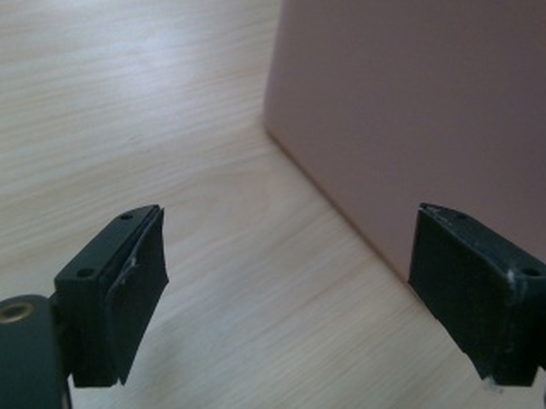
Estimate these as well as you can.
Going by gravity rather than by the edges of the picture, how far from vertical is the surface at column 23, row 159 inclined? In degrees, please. 90°
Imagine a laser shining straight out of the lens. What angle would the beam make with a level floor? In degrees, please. 54°
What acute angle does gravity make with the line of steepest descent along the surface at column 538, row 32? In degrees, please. 3°
